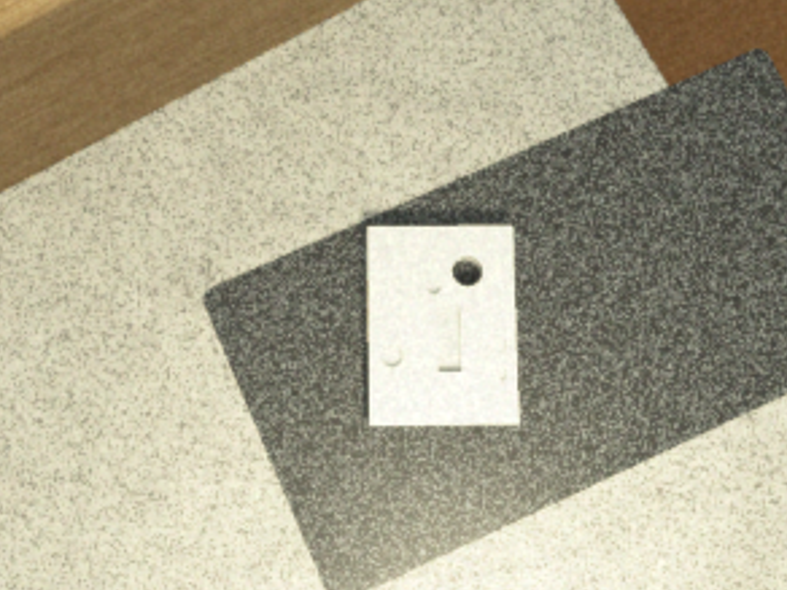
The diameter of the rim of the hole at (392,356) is 1.8cm.
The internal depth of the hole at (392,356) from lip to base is 0.8cm.
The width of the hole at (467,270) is 2.6cm.
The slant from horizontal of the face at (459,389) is 0°.
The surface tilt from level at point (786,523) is 0°.
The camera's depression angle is 83°.
